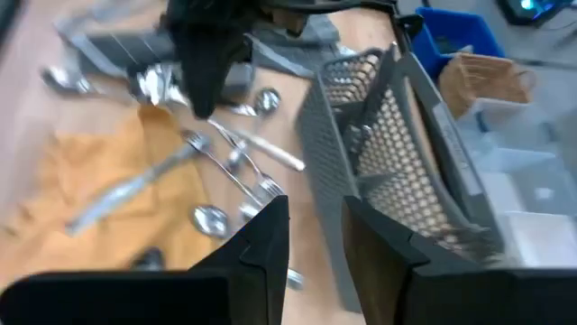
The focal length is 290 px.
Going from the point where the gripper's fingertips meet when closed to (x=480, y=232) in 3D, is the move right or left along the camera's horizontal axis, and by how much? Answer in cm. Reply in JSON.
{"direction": "right", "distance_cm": 17.4}

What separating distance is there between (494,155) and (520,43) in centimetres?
158.1

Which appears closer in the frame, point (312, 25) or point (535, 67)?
point (312, 25)

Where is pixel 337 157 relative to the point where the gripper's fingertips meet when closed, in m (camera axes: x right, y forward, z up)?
(0.050, 0.245, 0.021)

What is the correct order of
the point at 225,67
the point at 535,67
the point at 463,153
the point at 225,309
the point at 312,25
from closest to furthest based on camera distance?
the point at 225,309
the point at 225,67
the point at 463,153
the point at 312,25
the point at 535,67

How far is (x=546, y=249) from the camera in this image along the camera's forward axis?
126.1 centimetres

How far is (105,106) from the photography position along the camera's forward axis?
0.429 meters

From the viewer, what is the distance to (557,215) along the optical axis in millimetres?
1318

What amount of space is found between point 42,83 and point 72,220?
0.781ft

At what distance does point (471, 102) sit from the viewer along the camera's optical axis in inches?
64.20

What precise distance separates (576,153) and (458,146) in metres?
2.475

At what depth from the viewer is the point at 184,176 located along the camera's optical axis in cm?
40.3

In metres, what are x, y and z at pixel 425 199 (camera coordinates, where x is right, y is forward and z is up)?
(0.162, 0.342, -0.046)

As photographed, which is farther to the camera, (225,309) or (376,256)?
(376,256)

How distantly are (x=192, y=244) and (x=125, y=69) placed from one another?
292mm

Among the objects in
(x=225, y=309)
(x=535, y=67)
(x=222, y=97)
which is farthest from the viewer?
(x=535, y=67)

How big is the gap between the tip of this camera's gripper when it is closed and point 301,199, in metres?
0.341

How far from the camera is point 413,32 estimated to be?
71.7cm

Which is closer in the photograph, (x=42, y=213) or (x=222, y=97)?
(x=42, y=213)

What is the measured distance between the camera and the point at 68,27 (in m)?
0.469

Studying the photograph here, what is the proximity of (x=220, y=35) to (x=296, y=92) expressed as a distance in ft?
1.037

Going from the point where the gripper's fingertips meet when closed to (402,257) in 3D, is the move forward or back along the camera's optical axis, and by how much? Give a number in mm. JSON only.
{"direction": "back", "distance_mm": 47}

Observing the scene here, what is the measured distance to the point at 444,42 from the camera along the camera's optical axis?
6.707 feet

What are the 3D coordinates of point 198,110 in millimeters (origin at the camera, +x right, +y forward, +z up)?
(-72, 237, 40)

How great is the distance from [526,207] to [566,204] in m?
0.158

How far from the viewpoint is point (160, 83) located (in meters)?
0.459

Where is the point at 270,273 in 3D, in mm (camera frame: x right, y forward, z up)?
(-4, 61, -24)
